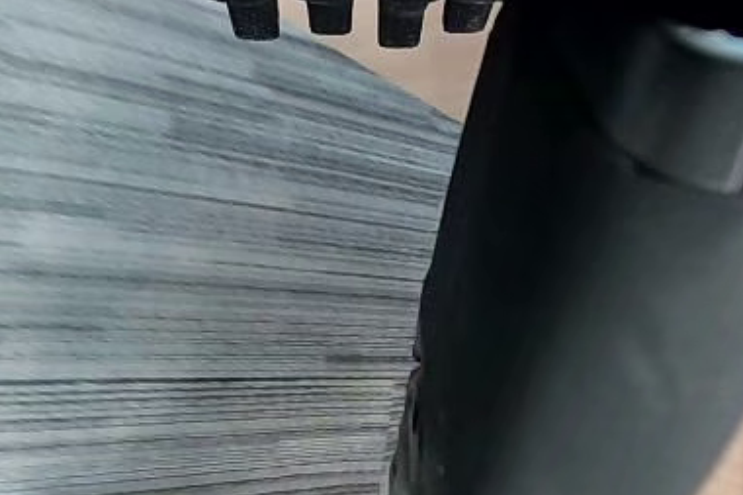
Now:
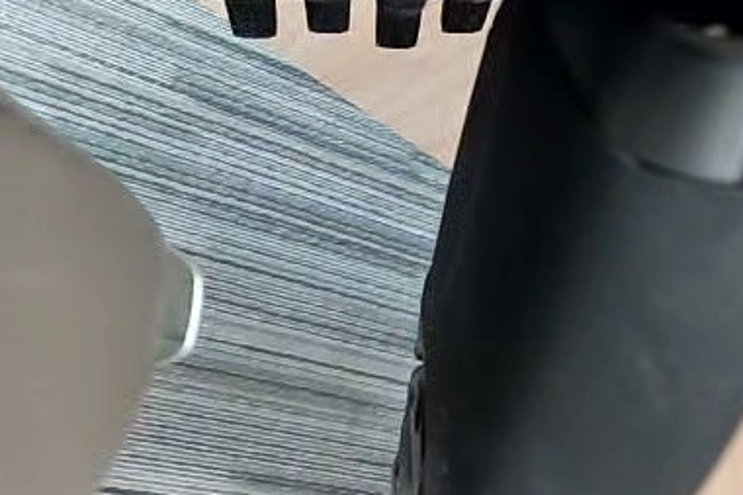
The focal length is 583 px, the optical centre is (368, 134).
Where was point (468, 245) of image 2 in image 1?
on the gripper
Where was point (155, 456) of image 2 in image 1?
[278, 353]
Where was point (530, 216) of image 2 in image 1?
on the gripper
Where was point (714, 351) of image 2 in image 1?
on the gripper
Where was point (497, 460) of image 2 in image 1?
on the gripper
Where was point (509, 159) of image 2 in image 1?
on the gripper
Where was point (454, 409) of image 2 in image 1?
on the gripper
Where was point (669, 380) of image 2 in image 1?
on the gripper
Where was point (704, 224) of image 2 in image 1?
on the gripper
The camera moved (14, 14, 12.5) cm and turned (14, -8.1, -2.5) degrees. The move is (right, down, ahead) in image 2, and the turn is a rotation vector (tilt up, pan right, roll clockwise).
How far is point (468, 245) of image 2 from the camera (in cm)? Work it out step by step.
Same point in image 1: it moves with the camera, so can't triangulate
Depth by eye ≈ 6.3 cm
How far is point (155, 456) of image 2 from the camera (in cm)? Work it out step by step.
Same point in image 1: (278, 353)
Lens distortion: small
Corrected for the turn = (278, 353) rotated by (-14, 8.1, 2.5) degrees = (341, 528)
Parallax in x = 341 - 155 = 186 px
Pixels from centre = 341 - 368 = -27 px
Depth = (focal length × move right - pixels from centre × move ahead) / parallax = (583 × 14 - (-27) × 12.5) / 186 = (8162 - (-337.5)) / 186 = 8499.5 / 186 = 45.7 cm
